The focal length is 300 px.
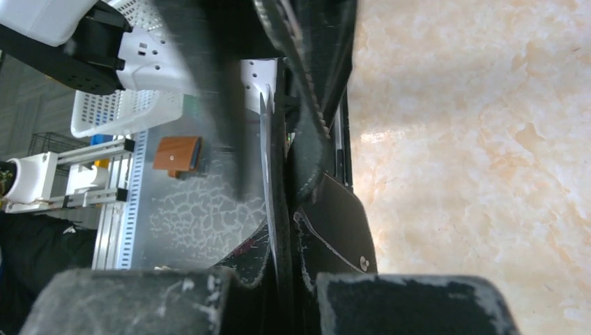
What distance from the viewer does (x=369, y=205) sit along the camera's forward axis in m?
0.468

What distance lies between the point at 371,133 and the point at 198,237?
1.224 feet

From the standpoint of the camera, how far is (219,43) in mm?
107

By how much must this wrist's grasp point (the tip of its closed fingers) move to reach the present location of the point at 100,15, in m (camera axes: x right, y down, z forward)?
(-0.211, -0.190, 0.177)

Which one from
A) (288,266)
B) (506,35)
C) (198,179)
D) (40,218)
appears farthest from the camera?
(40,218)

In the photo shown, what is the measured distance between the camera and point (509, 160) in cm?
40.4

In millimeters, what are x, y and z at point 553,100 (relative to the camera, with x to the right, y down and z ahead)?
(345, -93, 399)

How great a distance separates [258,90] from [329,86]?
291 millimetres

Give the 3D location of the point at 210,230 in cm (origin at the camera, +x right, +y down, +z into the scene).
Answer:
(-16.2, 11.5, 57.1)

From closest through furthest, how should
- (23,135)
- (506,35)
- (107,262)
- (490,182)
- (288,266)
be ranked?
(288,266) → (490,182) → (506,35) → (107,262) → (23,135)

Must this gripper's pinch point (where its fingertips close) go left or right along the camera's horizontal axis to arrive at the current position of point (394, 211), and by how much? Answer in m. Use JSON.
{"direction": "right", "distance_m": 0.151}

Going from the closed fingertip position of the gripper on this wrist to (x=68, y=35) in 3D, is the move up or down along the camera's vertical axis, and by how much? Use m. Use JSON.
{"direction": "up", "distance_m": 0.154}

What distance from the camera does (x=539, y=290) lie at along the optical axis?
0.360m

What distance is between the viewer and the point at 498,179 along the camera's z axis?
0.404 metres

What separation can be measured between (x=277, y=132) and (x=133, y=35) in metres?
0.329

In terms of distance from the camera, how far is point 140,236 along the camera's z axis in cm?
64.4

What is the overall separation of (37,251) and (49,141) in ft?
7.364

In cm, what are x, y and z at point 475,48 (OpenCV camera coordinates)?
(27.5, -18.5, 45.6)

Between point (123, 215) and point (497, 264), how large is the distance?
717mm

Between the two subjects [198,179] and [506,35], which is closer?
[506,35]

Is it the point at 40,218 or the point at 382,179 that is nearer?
the point at 382,179

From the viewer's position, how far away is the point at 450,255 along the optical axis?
1.334ft

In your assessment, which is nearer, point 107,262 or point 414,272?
point 414,272

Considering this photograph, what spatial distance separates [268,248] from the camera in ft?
0.297

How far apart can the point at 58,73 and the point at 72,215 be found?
25.94 inches

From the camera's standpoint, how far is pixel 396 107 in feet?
1.598

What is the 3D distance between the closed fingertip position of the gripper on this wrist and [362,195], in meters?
0.346
